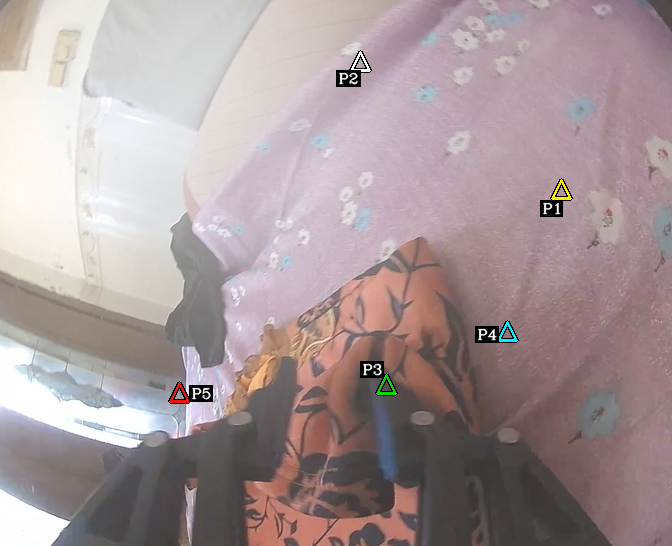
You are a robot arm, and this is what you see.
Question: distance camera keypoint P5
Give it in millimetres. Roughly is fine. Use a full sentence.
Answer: In this image, the depth of keypoint P5 is roughly 1036 millimetres.

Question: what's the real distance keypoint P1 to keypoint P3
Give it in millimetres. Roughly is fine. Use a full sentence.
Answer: The Euclidean distance from keypoint P1 to keypoint P3 measures 132 millimetres.

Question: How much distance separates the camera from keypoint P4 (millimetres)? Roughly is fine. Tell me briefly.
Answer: The scene depth at keypoint P4 is 121 millimetres.

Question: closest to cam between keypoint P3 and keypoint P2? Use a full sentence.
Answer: In the depth comparison of keypoint P3 and keypoint P2, the closer one is keypoint P3.

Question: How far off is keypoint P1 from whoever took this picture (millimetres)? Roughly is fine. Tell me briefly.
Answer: The scene depth at keypoint P1 is 110 millimetres.

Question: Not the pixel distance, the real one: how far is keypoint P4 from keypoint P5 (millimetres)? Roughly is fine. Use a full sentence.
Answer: Taking depth into account, keypoint P4 and keypoint P5 are 1293 millimetres apart.

